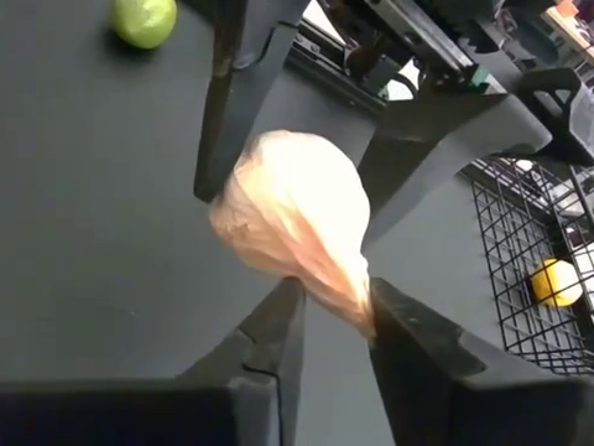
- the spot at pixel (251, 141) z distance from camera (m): 0.33
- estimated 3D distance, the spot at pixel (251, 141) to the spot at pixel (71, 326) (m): 0.19
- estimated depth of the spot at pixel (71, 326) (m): 0.20
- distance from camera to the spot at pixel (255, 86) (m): 0.10
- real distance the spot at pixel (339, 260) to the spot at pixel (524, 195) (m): 0.56
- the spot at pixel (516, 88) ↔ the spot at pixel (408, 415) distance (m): 0.12
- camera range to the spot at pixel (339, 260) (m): 0.10
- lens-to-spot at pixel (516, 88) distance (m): 0.15
